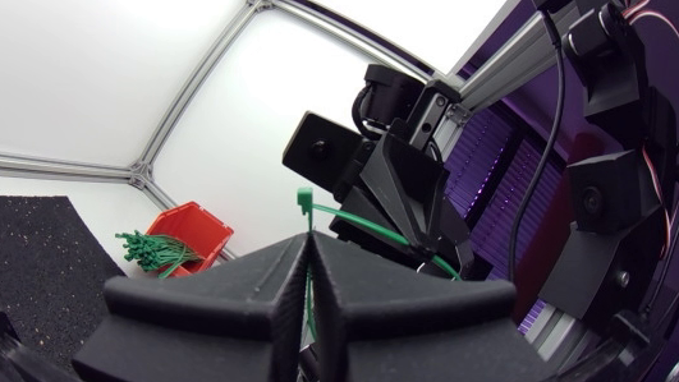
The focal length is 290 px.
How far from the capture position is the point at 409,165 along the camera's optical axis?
17.4 centimetres

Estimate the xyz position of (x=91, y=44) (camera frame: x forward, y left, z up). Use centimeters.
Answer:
(39.1, 53.1, 30.7)

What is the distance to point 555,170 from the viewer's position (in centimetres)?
238.5

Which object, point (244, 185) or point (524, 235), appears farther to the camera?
point (524, 235)

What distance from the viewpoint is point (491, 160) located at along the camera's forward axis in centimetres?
251.0

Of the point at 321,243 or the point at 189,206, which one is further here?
the point at 189,206

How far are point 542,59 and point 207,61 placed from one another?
89.5cm

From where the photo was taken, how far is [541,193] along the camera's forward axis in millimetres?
2399

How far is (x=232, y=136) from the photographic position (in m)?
0.813

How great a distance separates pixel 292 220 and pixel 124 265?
1.538 feet

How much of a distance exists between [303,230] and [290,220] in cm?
4.7

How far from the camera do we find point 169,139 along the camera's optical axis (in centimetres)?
81.7

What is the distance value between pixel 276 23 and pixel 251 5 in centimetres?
11.3

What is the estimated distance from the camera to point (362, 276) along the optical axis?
0.195 feet

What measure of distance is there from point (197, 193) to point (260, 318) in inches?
34.99

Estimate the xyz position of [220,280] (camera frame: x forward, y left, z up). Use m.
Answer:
(0.052, 0.023, -0.018)

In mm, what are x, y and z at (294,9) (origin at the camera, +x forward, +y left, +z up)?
(776, 130, 569)

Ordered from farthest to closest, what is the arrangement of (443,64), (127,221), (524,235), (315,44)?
(524,235)
(315,44)
(443,64)
(127,221)

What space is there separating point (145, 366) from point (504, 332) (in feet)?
0.186

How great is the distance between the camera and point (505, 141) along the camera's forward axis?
98.23 inches

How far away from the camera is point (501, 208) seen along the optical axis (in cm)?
243.3

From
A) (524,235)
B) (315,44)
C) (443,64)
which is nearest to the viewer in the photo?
(443,64)

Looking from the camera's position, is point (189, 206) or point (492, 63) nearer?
point (492, 63)
